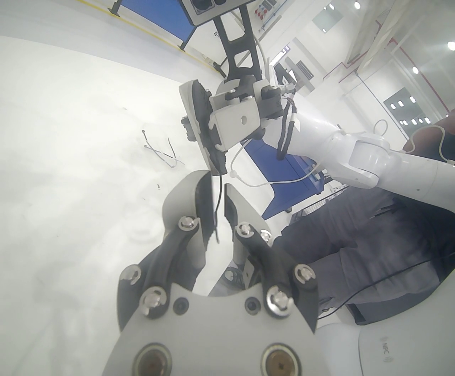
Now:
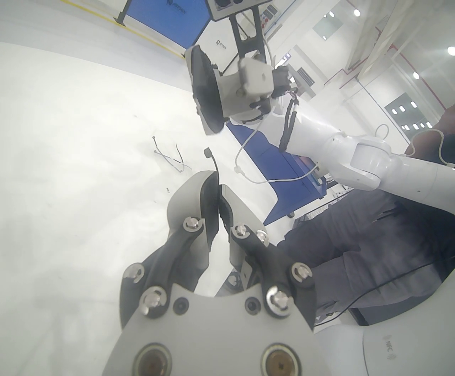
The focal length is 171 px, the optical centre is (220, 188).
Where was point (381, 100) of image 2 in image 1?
[380, 95]
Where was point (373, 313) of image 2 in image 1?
[369, 309]
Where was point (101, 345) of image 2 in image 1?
[85, 351]
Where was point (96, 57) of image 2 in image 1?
[89, 49]
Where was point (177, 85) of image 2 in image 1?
[170, 76]
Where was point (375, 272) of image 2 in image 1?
[372, 268]
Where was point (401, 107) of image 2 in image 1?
[399, 102]
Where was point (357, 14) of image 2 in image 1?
[358, 7]
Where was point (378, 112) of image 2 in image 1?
[376, 107]
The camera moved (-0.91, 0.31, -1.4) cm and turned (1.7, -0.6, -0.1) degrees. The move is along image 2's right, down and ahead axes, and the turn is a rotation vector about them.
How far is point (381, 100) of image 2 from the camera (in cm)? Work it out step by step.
Match in image 1: (380, 95)
Lens distortion: too large to triangulate
Depth ≈ 481.5 cm
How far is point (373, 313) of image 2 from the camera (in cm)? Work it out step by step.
Match in image 1: (369, 309)
Lens distortion: too large to triangulate
Depth ≈ 190.1 cm
